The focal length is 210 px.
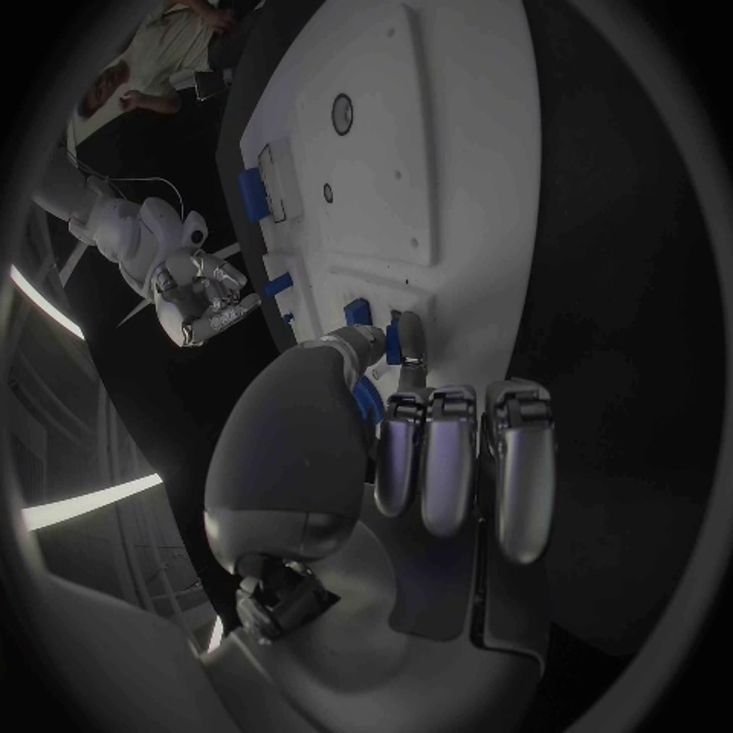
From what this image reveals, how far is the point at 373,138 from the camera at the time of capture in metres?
0.086

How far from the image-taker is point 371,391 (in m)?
0.236

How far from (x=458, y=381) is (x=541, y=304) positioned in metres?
0.071

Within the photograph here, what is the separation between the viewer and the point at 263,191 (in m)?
0.212

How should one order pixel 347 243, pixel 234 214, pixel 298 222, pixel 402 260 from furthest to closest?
pixel 234 214 → pixel 298 222 → pixel 347 243 → pixel 402 260

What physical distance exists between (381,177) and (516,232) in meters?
0.075

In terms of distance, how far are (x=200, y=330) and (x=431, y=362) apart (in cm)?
26.7

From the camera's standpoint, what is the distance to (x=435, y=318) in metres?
0.128

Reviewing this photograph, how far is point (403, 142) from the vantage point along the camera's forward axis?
0.077 metres

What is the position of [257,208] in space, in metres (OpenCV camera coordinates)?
(-0.149, -0.171, 0.218)

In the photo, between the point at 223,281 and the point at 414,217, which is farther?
the point at 223,281

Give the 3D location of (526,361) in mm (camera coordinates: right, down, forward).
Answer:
(88, -4, 96)

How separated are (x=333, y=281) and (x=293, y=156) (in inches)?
4.42

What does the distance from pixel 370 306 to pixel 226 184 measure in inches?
23.22

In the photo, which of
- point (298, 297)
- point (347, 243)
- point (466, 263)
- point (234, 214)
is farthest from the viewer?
point (234, 214)

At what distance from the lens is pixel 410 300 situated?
5.00 inches

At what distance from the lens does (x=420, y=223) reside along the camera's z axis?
3.74 inches

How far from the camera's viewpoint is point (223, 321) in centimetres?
22.0

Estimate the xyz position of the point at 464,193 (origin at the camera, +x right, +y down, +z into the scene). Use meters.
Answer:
(0.045, -0.067, 0.078)

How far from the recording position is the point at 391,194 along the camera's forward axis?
98 millimetres

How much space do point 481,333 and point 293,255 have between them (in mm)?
223

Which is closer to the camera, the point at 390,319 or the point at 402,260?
the point at 402,260

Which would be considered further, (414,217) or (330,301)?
(330,301)
